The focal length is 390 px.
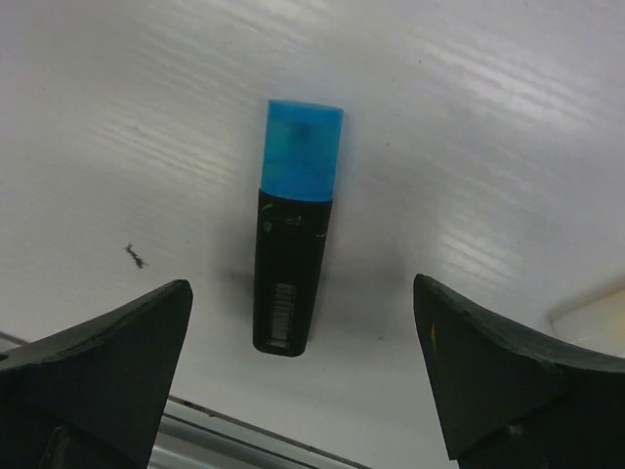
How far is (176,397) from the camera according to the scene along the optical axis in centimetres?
19.8

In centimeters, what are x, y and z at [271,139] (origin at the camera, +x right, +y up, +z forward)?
(-1.5, 3.5, 13.6)

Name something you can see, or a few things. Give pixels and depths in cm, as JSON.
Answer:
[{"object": "blue-capped highlighter", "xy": [294, 278], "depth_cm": 15.4}]

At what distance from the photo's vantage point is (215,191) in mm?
157

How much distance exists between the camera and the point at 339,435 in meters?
0.199

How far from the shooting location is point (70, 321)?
0.186 m

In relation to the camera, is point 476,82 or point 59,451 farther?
point 476,82

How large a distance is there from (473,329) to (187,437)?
18.2 centimetres

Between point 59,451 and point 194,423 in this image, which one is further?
point 194,423

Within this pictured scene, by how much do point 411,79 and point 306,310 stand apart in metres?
0.098

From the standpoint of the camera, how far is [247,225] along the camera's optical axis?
0.161 meters

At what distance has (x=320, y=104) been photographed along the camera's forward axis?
141 millimetres

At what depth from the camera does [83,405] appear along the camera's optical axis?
8.0cm

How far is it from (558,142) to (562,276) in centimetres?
5.6

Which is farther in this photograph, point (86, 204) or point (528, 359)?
point (86, 204)

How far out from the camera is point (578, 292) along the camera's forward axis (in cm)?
16.0

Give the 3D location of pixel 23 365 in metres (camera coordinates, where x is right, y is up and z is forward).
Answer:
(-0.051, -0.022, 0.067)

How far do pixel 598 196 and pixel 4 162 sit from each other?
23.8 centimetres
